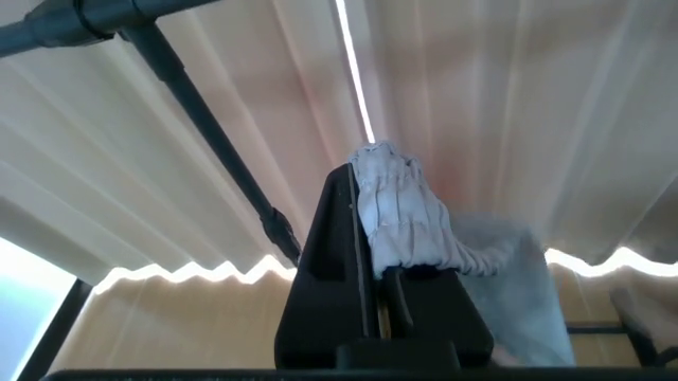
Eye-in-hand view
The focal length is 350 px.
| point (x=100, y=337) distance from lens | 138.5 centimeters |
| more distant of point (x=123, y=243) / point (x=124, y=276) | point (x=124, y=276) |
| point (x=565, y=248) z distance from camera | 106.5 centimeters |
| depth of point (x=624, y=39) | 52.6 centimeters |
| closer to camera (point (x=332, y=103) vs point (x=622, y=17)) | point (x=622, y=17) |
